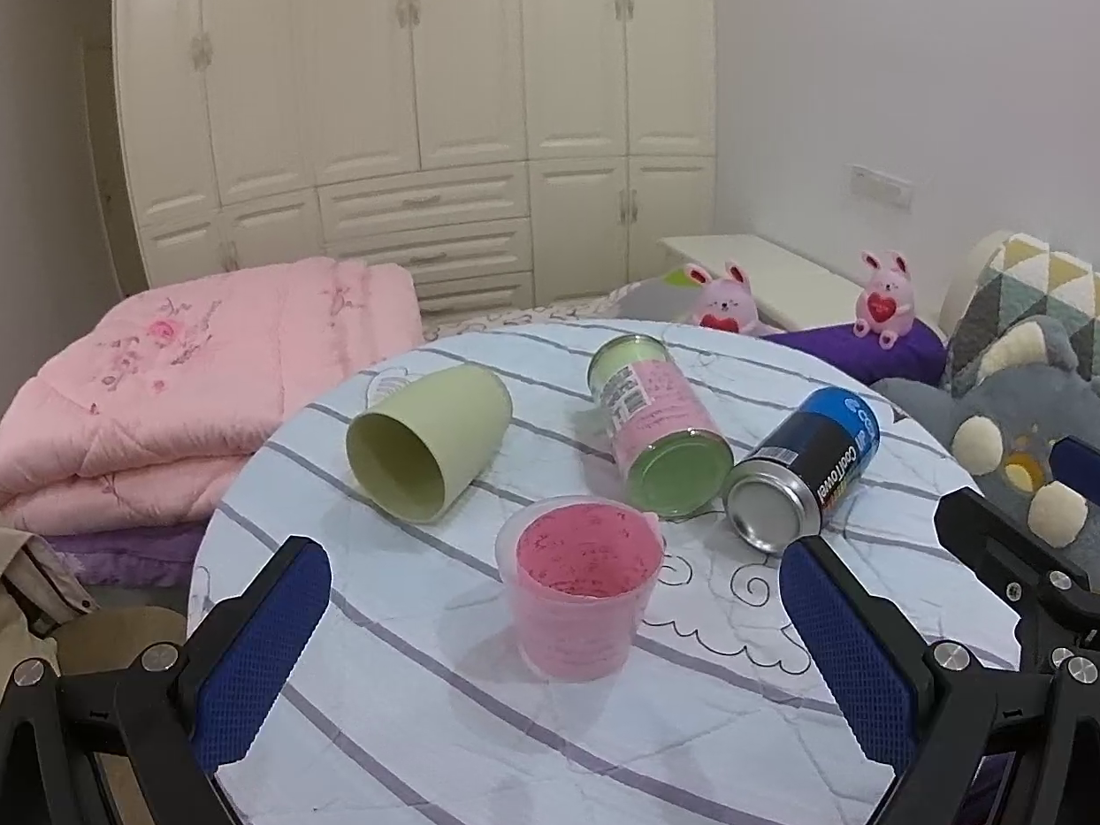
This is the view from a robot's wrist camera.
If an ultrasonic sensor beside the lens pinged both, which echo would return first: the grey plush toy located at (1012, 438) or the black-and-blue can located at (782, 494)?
The black-and-blue can
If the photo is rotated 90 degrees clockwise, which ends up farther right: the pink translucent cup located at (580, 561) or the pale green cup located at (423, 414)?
The pale green cup
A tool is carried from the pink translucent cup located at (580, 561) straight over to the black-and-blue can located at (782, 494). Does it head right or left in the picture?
Right
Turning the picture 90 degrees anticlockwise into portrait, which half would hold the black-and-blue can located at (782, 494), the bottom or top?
Top
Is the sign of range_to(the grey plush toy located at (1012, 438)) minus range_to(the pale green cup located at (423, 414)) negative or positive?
Positive
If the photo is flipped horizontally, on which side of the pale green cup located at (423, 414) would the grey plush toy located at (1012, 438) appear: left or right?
Left
